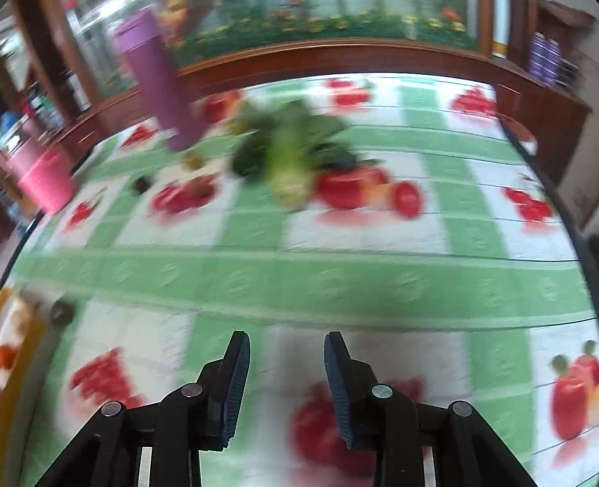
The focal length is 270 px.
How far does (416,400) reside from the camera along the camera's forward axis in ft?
0.43

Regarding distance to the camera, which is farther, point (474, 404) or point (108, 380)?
point (108, 380)

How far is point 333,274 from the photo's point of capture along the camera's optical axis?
0.633 ft

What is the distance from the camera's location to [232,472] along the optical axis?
11.5cm

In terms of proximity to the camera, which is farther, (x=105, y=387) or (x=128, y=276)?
(x=128, y=276)

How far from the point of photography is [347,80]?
335 millimetres

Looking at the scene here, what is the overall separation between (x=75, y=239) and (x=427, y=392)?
0.41 metres

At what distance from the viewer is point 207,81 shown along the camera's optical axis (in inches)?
36.38

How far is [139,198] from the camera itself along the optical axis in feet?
0.96

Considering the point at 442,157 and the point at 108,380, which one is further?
the point at 442,157

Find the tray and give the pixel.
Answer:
(8, 363)

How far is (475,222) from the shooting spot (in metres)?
0.21

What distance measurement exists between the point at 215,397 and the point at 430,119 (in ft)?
1.26

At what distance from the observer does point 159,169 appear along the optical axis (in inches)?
12.95

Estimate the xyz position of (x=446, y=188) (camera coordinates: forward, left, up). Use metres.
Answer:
(0.235, -0.142, 0.055)

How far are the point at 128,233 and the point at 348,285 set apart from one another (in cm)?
23.5

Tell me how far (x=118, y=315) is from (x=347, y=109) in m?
0.36

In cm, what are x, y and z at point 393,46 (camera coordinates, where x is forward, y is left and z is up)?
(76.7, -35.0, 72.8)
